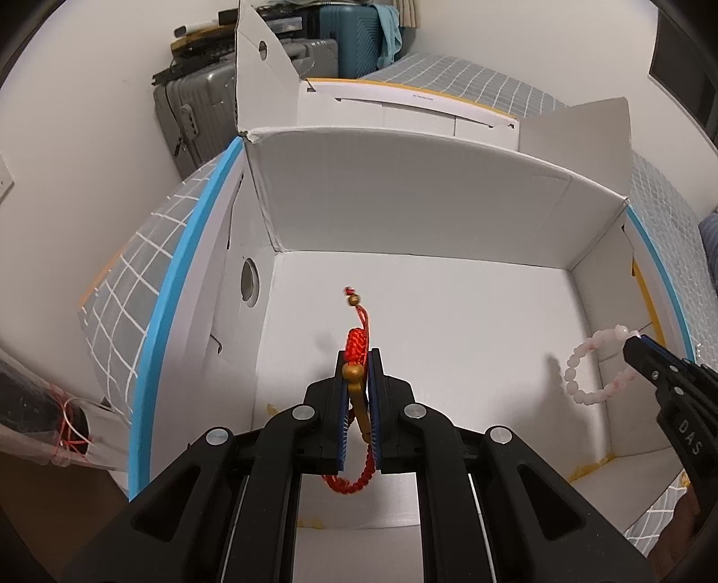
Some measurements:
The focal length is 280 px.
Input: Tell me which of the surface at (408, 407) and the surface at (551, 207) is more distant from the lens.
Output: the surface at (551, 207)
Input: Which has the larger depth value, the surface at (128, 351) or the surface at (448, 68)?
Output: the surface at (448, 68)
Input: What's the range from the camera to the surface at (403, 106)? (Unit: inches)
Output: 12.4 inches
Input: Is distance camera to the surface at (194, 397) smaller than 8 inches?
Output: yes
